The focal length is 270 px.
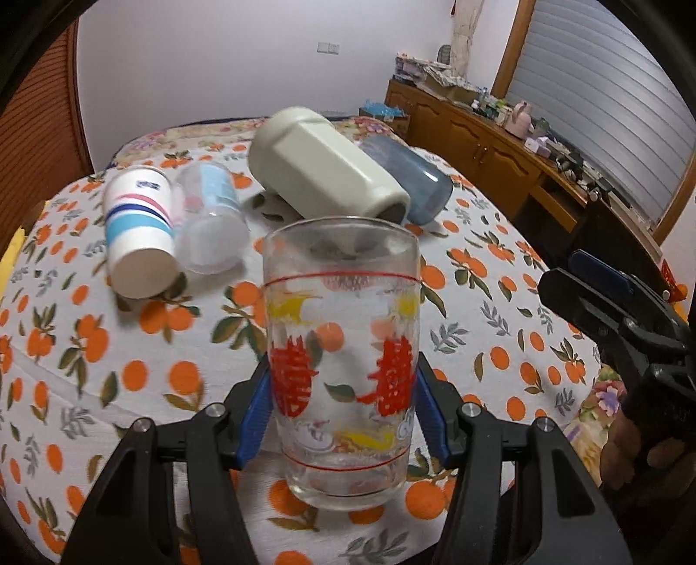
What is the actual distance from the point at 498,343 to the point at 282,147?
0.238 metres

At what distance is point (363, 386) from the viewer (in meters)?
0.082

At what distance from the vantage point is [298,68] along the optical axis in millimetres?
1456

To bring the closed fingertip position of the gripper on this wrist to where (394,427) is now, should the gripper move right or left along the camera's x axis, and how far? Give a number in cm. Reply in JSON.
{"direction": "right", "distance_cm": 1.8}

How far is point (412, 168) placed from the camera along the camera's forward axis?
234 millimetres

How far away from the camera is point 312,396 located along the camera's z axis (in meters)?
0.082

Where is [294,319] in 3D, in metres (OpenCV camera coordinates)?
(-0.017, 0.010, 0.085)

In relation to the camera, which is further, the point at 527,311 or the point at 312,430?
the point at 527,311

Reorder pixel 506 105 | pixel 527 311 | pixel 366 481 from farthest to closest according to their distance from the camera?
1. pixel 506 105
2. pixel 527 311
3. pixel 366 481

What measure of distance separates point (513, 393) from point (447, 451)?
0.149 metres

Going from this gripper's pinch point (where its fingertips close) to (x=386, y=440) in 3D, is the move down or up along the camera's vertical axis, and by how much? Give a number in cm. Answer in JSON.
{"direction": "down", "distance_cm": 2.0}

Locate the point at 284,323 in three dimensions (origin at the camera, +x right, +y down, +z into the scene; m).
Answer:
(-0.021, 0.011, 0.088)

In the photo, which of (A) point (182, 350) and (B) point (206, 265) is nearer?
(A) point (182, 350)

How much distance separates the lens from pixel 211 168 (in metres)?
0.173

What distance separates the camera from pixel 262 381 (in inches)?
3.56

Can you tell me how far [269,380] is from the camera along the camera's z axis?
0.313 feet

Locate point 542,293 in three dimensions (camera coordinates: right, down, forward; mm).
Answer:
(87, 2, 95)

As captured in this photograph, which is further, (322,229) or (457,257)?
(457,257)

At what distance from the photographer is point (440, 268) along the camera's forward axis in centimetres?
23.4

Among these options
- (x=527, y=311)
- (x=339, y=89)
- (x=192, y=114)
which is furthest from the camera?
(x=339, y=89)

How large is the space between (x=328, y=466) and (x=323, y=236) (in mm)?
81

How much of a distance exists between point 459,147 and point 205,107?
1.790 m

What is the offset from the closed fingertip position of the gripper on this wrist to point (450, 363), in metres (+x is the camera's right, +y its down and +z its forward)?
(0.074, 0.018, 0.043)

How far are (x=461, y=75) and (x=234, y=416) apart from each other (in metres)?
2.368

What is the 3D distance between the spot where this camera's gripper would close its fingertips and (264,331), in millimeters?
60

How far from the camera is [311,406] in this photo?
82mm
